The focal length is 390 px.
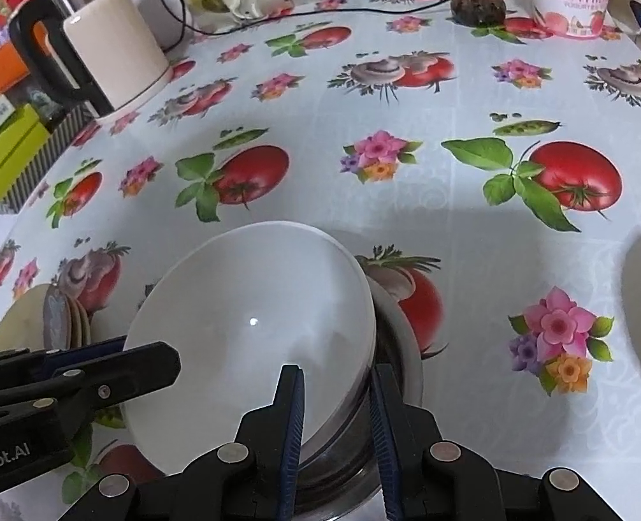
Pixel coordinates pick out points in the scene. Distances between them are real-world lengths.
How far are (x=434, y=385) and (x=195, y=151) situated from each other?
0.996ft

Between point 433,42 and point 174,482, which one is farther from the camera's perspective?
point 433,42

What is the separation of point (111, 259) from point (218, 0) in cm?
47.3

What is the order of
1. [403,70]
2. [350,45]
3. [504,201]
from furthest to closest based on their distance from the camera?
[350,45] > [403,70] > [504,201]

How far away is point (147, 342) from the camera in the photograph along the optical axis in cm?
16.6

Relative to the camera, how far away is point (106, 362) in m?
0.127

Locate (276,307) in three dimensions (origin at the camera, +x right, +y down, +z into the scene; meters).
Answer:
(-0.019, 0.021, 0.173)

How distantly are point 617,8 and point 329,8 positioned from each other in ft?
1.366

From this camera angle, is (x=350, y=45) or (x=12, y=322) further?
(x=350, y=45)

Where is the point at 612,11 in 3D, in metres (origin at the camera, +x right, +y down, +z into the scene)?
(0.381, -0.336, 0.331)

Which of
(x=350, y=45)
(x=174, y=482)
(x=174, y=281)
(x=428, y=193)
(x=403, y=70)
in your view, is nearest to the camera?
(x=174, y=482)

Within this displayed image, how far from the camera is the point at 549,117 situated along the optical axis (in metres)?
0.253

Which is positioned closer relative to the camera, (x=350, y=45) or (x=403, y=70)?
(x=403, y=70)

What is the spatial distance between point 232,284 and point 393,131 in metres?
0.183

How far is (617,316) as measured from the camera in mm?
161

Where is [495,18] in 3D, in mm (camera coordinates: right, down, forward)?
(194, -276, 349)

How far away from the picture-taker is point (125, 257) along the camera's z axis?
0.991 ft

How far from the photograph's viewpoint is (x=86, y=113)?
552 millimetres

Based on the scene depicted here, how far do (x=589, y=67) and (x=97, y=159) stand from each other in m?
0.571

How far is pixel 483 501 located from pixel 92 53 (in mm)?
585

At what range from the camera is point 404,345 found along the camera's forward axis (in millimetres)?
154

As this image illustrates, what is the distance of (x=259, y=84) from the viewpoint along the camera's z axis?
400 millimetres

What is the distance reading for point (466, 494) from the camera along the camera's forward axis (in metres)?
0.061
